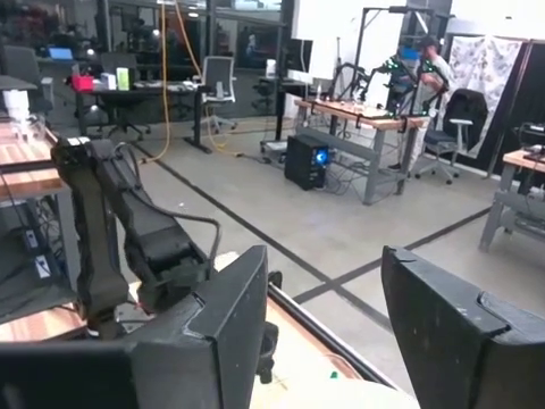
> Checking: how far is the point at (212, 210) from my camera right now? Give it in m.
3.32
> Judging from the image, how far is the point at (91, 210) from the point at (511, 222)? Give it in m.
3.10
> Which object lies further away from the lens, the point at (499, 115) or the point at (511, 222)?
point at (499, 115)
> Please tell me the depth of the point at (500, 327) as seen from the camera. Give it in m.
0.06
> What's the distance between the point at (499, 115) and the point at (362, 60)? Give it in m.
1.86
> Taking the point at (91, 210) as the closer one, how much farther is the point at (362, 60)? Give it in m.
3.24
